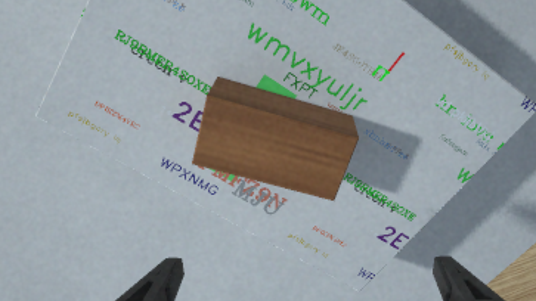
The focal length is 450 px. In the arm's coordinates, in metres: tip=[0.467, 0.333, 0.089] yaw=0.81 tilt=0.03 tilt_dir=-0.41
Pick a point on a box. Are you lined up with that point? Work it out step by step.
Box: pixel (282, 33)
Going straight down, the gripper lands at: (306, 173)
Error right in the image ≈ -0.009 m
Error up in the image ≈ 0.058 m
Image right, in the arm's axes = (cos(yaw), sin(yaw)) = (cos(0.81), sin(0.81)) = (0.689, 0.724)
Image up, in the arm's axes = (-sin(yaw), cos(yaw)) = (-0.724, 0.689)
Move = error right × image right + error up × image up = -0.009 × (0.689, 0.724) + 0.058 × (-0.724, 0.689) = (-0.048, 0.033) m
Target = tip + move = (0.467, 0.333) + (-0.048, 0.033) = (0.419, 0.366) m
Length of the move = √((-0.048)² + 0.033²) = 0.058 m
Lined up (within 0.02 m)? 0.058 ≥ 0.02, so no
